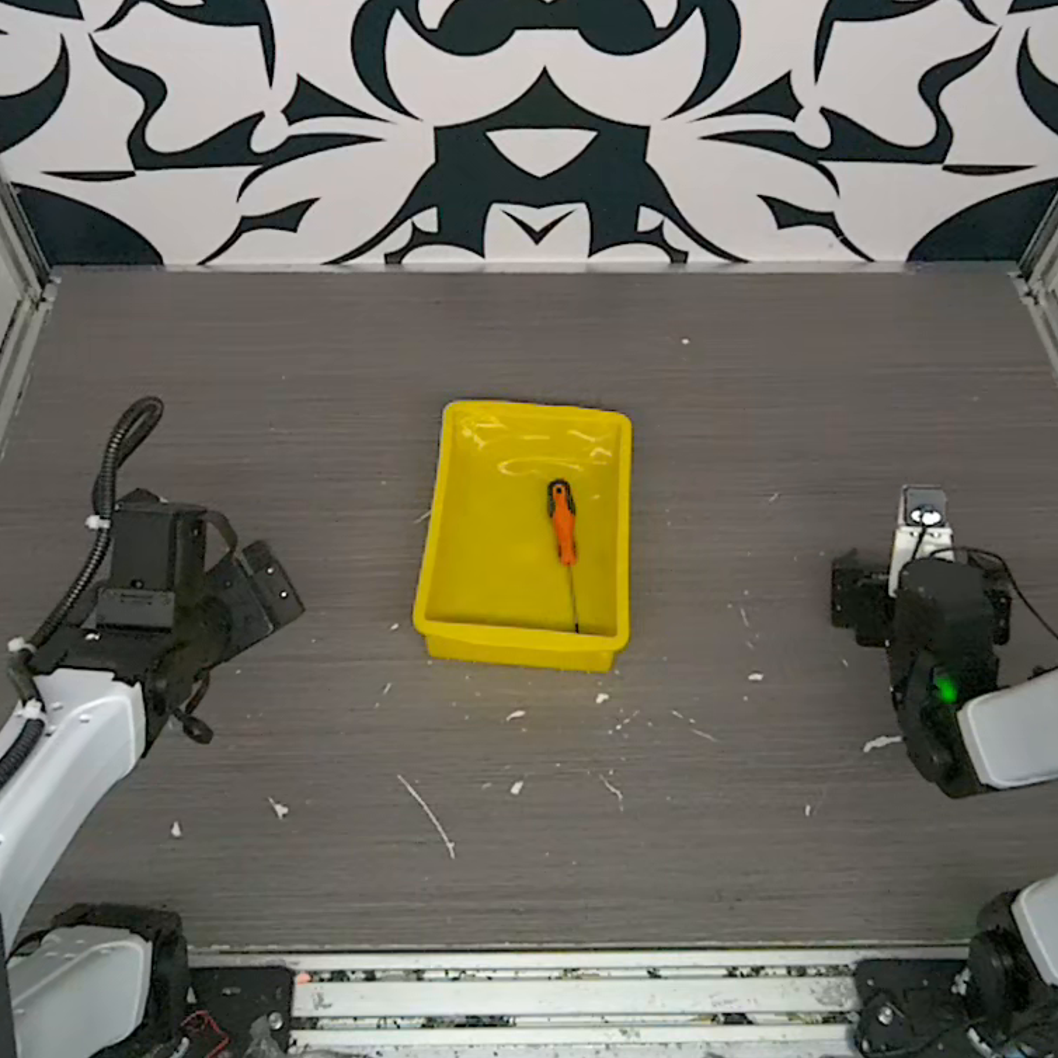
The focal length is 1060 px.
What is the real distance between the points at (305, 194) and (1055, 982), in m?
0.976
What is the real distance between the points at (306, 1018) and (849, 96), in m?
0.977
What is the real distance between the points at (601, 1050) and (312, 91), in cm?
88.6
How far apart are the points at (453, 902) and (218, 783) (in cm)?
21.3
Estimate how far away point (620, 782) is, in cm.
86.6
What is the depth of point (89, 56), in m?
1.065
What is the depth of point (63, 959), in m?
0.589
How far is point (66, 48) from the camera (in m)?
1.059
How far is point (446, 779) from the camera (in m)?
0.871
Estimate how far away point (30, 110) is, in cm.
110.9
